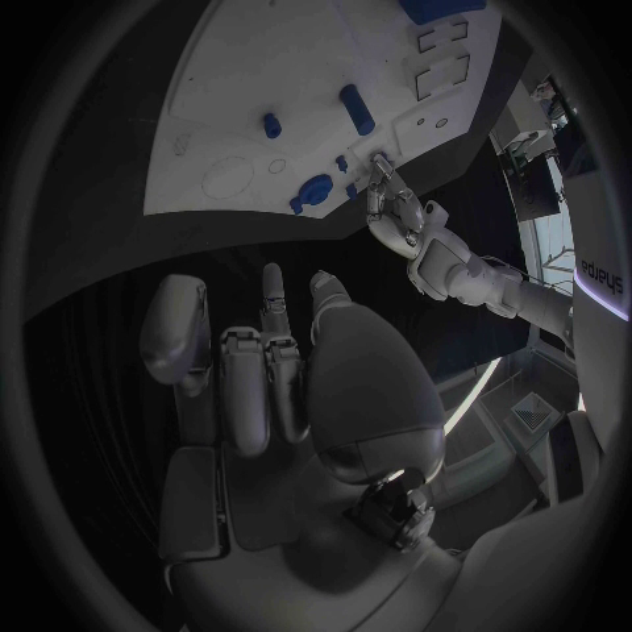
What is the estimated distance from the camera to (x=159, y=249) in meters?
0.202

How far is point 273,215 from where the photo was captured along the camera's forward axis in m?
0.312

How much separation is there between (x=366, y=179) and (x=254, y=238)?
0.264 metres

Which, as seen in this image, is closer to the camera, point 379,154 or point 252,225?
point 379,154

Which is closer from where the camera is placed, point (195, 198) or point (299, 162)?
point (195, 198)

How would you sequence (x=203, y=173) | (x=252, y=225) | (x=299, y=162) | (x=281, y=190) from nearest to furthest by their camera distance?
1. (x=203, y=173)
2. (x=299, y=162)
3. (x=281, y=190)
4. (x=252, y=225)

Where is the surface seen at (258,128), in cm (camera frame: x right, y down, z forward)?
(-4.6, -12.8, 11.3)

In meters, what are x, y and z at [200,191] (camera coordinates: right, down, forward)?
(-0.129, -0.115, 0.159)

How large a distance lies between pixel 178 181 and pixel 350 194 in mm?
302

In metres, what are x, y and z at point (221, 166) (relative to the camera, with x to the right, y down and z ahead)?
(-0.096, -0.126, 0.145)

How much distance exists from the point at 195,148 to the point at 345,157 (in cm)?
20.8

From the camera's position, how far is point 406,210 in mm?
235

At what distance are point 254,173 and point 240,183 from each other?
21 mm

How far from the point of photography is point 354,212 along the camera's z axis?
514 millimetres

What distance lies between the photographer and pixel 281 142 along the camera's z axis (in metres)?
0.140

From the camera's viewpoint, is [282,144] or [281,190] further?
[281,190]

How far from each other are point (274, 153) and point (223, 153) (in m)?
0.060

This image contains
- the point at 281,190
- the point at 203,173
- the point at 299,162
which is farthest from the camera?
the point at 281,190

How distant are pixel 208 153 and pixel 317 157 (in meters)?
0.144

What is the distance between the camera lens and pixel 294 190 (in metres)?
0.258

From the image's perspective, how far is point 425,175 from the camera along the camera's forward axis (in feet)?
1.291

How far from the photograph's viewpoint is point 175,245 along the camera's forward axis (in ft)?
0.729

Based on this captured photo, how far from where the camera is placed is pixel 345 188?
0.330 metres
